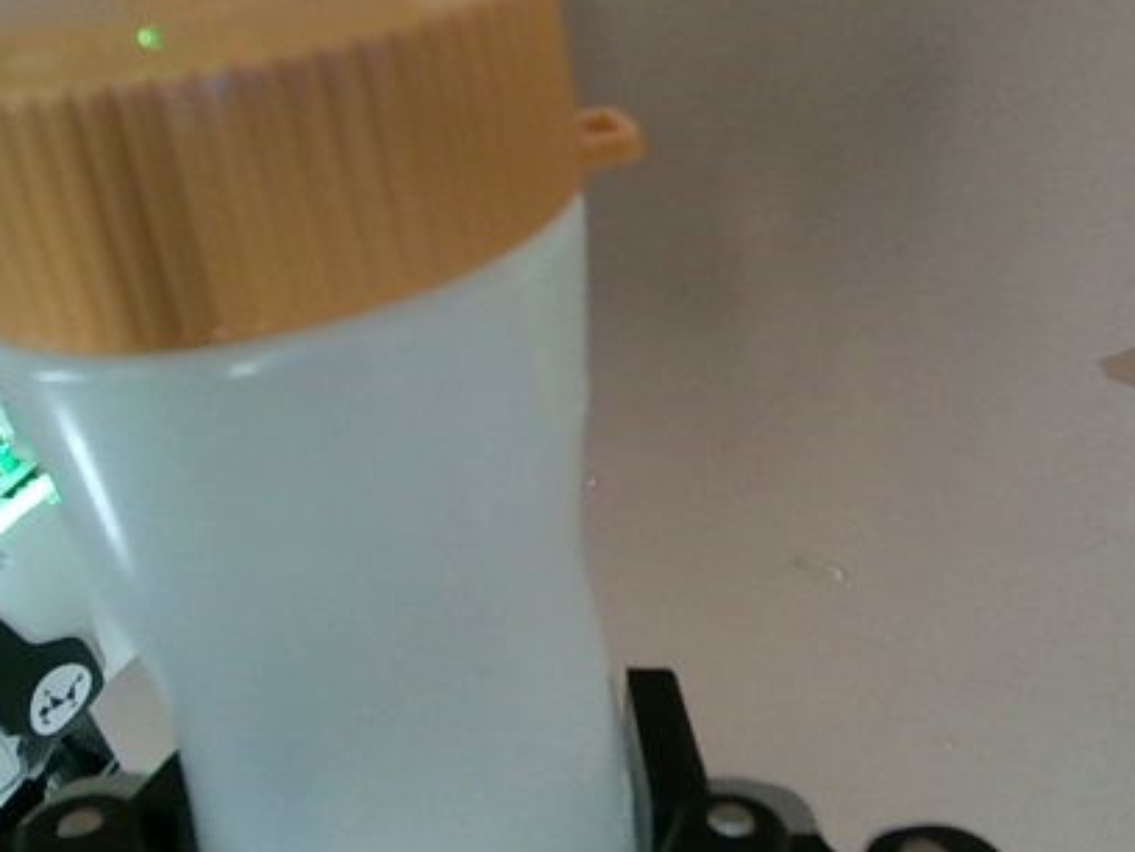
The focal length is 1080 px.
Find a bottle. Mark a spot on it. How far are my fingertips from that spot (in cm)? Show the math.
Where the fingertips would meet: pixel (464, 722), depth ≈ 16.4 cm
Bottle: pixel (254, 187), depth ≈ 6.7 cm
Forward = object depth - fingertip depth = 6.7 - 16.4 = -9.7 cm
Right of the fingertips ≈ -0.7 cm
Down from the fingertips ≈ -6.9 cm
Total distance = √(forward² + right² + down²) = √((-9.7)² + (-0.7)² + (-6.9)²) = 11.9 cm
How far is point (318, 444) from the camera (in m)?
0.075
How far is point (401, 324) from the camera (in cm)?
7.4
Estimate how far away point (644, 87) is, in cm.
33.2
